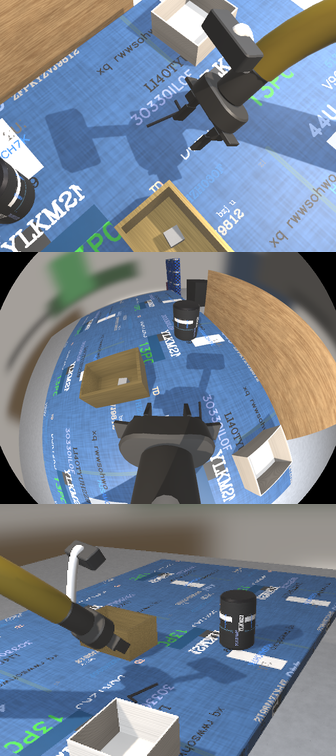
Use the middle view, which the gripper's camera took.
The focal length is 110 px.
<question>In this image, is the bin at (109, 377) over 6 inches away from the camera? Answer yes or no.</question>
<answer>yes</answer>
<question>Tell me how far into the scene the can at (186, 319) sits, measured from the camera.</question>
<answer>approximately 26.3 centimeters</answer>
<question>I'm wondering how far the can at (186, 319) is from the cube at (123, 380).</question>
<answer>approximately 21.8 centimeters</answer>
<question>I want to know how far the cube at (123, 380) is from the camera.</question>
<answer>approximately 24.2 centimeters</answer>
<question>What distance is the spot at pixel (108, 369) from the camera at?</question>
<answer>approximately 26.1 centimeters</answer>
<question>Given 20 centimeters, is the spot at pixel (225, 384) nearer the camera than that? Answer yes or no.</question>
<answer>no</answer>
